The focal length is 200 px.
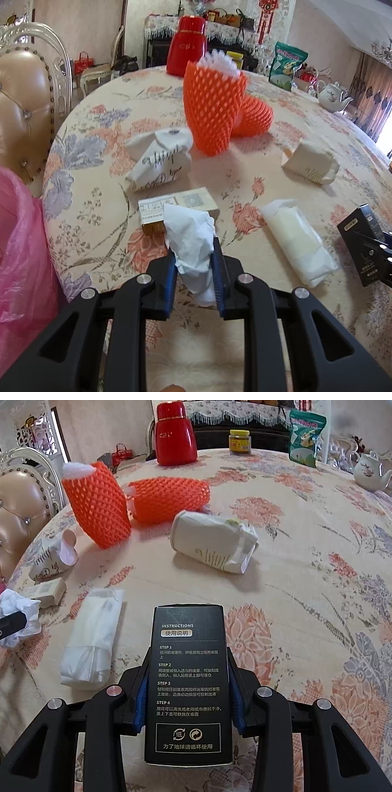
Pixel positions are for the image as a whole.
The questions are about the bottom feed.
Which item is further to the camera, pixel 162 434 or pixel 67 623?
pixel 162 434

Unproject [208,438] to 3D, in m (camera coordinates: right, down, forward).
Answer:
(0.153, -1.747, 1.719)

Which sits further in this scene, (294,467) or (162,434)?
(294,467)

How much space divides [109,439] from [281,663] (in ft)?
14.205

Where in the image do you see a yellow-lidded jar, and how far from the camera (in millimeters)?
(239, 441), 595 millimeters

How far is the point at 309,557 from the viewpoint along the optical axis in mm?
219

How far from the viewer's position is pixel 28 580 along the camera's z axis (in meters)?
0.241

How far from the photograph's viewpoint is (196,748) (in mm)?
67

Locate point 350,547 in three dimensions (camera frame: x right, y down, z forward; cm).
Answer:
(23.7, -7.7, 23.5)

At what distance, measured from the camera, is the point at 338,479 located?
1.636ft

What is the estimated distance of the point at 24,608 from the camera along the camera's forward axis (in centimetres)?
15.8

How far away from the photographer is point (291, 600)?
18.0 cm

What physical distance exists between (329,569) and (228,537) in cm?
13.6

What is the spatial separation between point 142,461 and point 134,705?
2.923 metres

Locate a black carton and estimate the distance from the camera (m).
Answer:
(189, 682), 0.087 m

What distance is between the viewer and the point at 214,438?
1.723 m

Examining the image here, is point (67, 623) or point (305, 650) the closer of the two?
point (305, 650)

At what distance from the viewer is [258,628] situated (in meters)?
0.163
